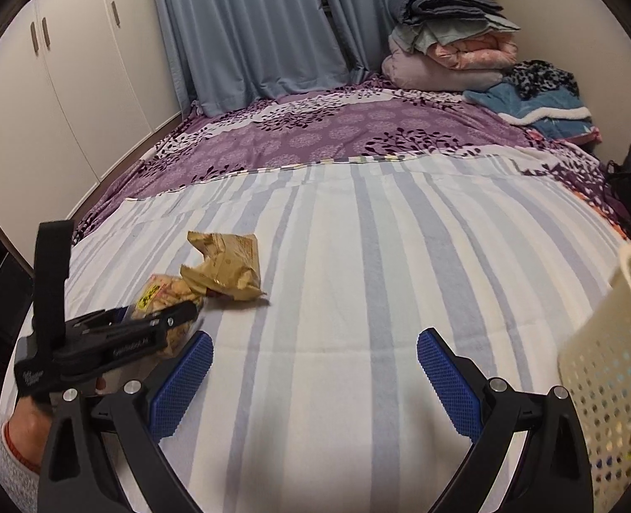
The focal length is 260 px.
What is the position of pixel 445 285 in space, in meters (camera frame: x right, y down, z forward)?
(0.111, 0.025, 0.200)

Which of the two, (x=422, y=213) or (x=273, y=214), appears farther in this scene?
(x=273, y=214)

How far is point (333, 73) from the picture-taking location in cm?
107.5

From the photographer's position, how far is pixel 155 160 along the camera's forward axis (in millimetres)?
927

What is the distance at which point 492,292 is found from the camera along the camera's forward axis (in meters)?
0.182

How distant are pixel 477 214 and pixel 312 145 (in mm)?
512

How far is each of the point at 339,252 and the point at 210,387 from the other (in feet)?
0.574

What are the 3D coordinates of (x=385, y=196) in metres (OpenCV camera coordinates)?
(0.093, -0.079, 0.325)

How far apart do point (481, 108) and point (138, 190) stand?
1320 mm

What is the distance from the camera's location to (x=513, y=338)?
14.8 cm

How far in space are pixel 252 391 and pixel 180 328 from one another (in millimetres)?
78

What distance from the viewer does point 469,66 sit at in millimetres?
726

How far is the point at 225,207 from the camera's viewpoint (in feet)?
1.309

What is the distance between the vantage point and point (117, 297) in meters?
0.279

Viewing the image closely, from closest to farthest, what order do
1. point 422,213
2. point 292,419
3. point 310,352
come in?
point 292,419 < point 310,352 < point 422,213

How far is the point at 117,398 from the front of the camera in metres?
0.053

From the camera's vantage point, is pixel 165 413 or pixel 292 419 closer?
pixel 165 413
